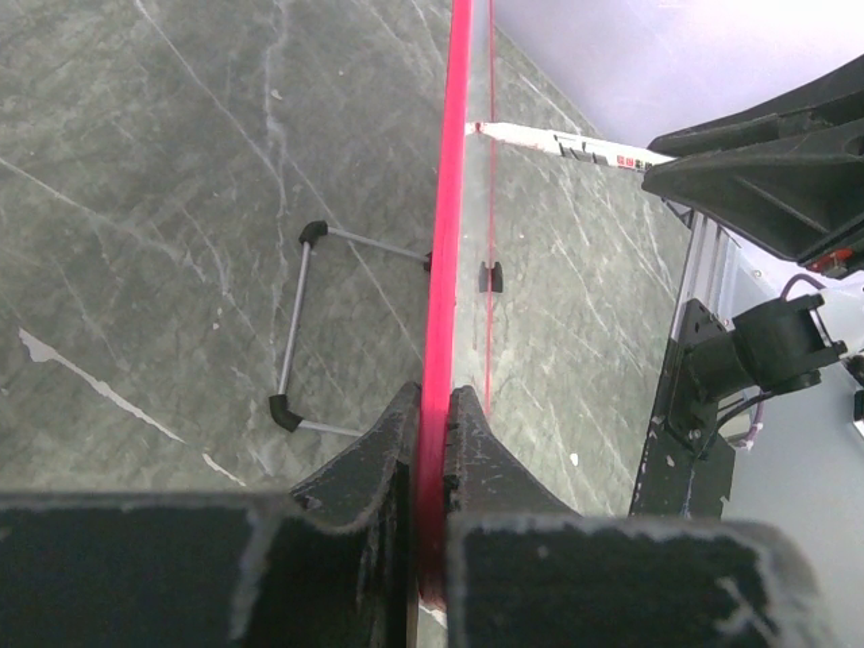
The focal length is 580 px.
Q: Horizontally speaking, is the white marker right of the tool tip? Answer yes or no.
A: Yes
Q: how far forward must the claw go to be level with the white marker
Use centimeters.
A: Roughly 13.6 cm.
